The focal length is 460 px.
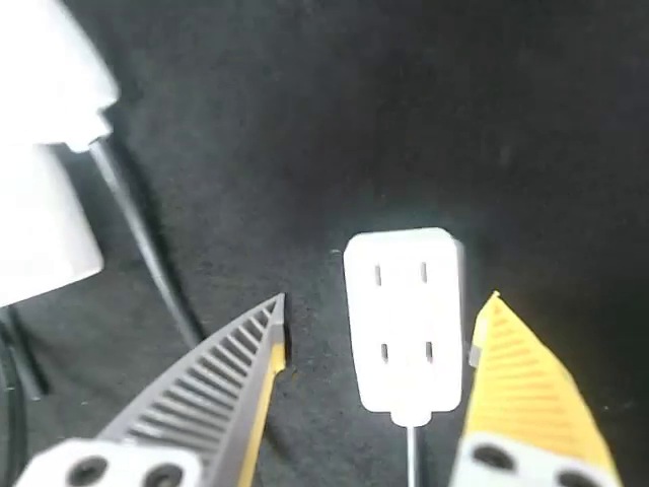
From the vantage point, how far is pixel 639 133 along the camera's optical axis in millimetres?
128

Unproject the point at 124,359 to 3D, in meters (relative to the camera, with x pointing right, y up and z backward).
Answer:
(-0.065, -0.042, -0.159)

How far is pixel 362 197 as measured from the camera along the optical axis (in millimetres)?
140

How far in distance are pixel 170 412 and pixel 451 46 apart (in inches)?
4.59

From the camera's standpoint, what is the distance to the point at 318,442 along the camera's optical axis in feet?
0.510

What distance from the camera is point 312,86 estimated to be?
0.136 metres

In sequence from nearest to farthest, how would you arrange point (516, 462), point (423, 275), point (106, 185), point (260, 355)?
point (516, 462), point (260, 355), point (423, 275), point (106, 185)

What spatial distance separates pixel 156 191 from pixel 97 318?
0.049 meters

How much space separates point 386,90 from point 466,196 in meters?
0.039

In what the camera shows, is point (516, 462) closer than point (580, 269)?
Yes

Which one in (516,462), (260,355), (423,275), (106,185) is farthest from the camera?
(106,185)

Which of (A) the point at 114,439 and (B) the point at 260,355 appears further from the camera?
(B) the point at 260,355

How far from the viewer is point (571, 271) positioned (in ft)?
0.448

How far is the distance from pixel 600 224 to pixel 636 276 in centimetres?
1.9

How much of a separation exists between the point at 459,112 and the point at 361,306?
0.205 ft

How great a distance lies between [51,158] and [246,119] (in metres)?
0.063

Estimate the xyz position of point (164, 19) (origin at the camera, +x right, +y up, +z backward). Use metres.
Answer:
(-0.044, 0.065, -0.138)

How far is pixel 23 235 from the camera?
5.22 inches

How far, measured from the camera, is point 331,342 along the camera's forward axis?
5.87 inches

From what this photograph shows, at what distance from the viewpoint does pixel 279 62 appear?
0.136 metres

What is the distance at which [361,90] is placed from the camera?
0.443 ft

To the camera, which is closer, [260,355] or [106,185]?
[260,355]

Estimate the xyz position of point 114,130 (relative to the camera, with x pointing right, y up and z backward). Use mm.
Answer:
(-63, 34, -145)
